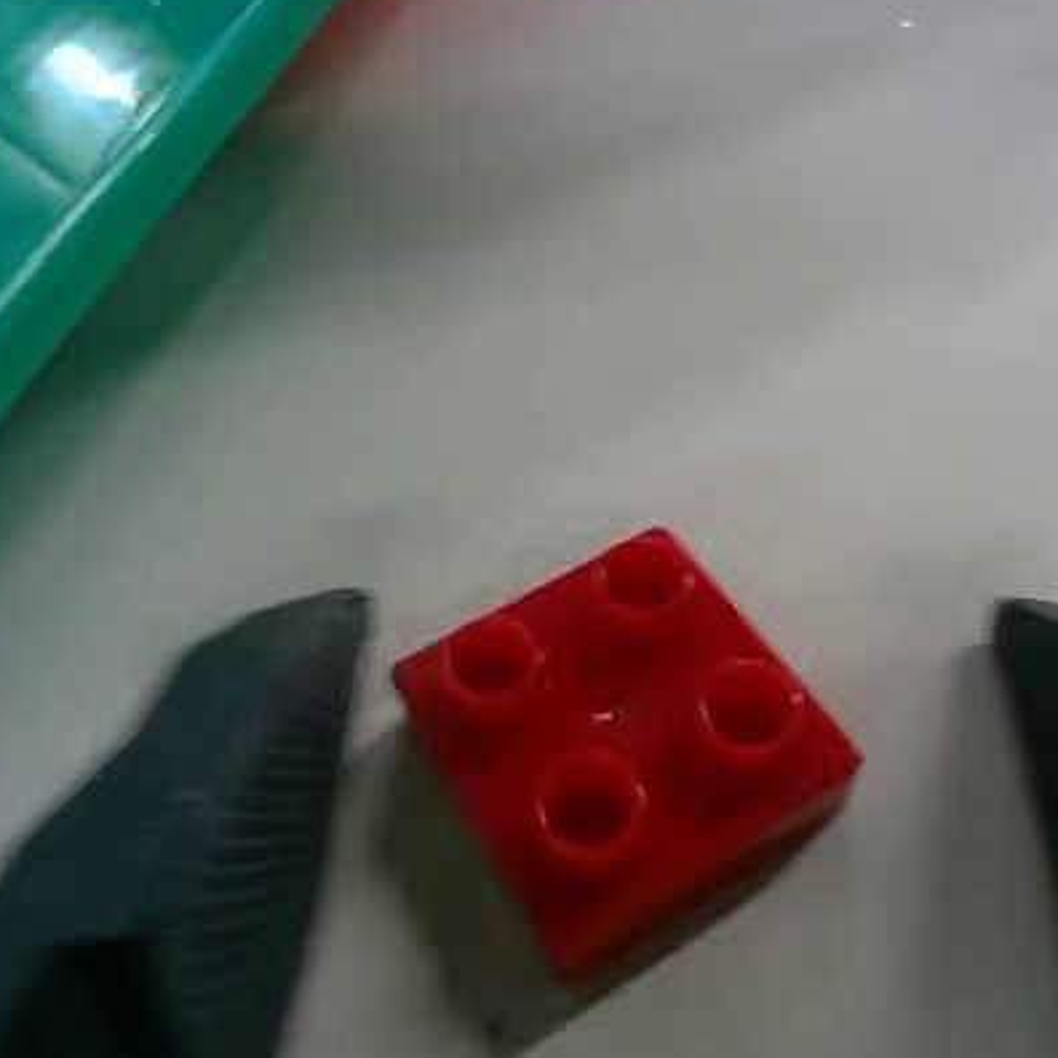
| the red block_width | 1.2 in |
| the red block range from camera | 3.5 in |
